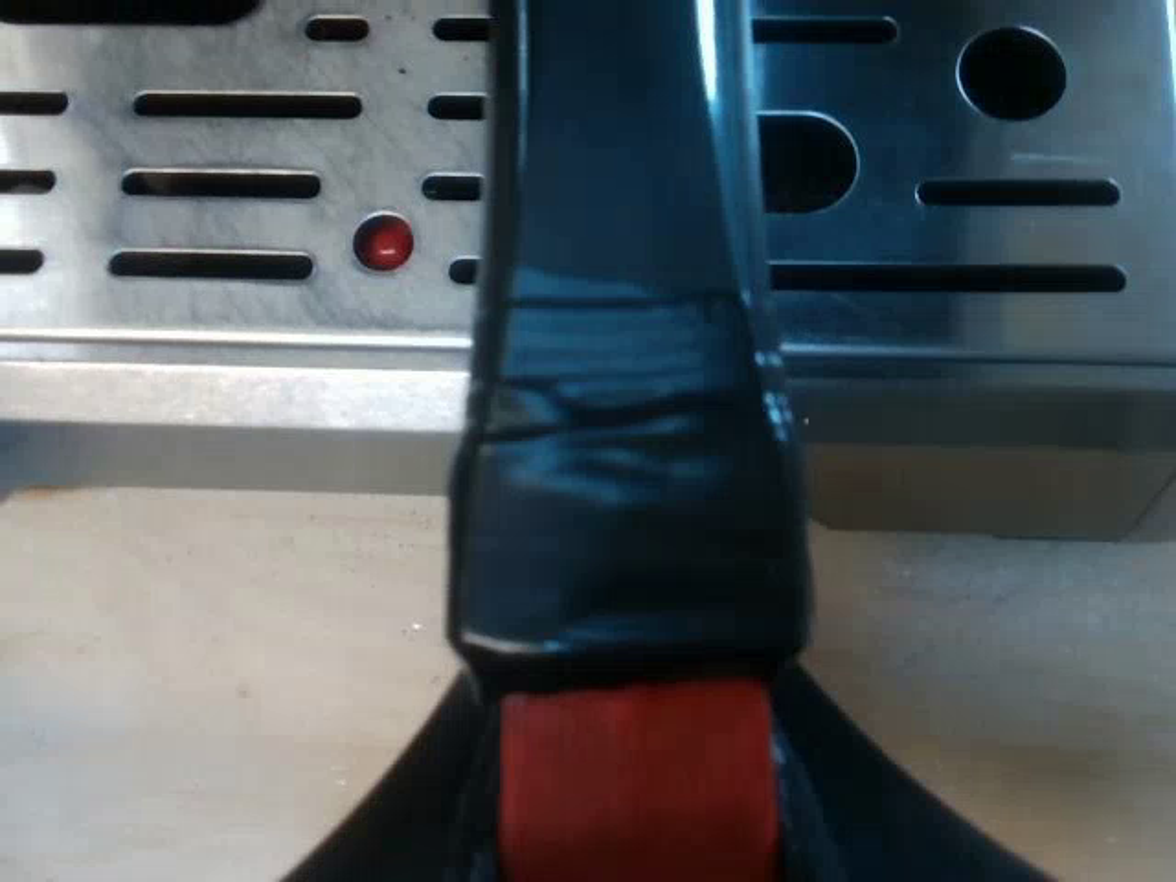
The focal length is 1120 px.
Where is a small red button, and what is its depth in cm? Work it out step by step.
Pixel: (383, 241)
Edges: (355, 242), (412, 242)
Size in pixels = 412 - 355 = 57 px
True size ≈ 1.0 cm
Distance = focal length × true size / size in pixels = 1120 × 1.0 / 57 = 19.6 cm
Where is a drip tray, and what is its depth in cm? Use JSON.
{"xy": [956, 276], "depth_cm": 19.9}
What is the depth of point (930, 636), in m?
0.24
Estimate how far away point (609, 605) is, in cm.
9.0
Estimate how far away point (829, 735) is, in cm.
8.7
